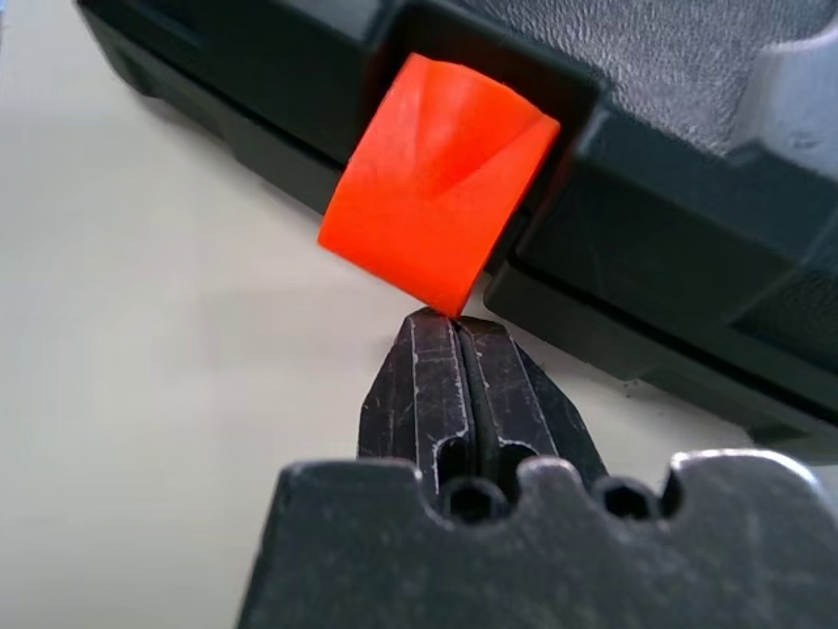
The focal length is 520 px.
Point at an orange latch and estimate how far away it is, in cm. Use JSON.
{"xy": [439, 184], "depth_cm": 8.1}
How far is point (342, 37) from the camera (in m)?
0.078
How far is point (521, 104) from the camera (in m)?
0.078
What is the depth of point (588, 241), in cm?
8.6
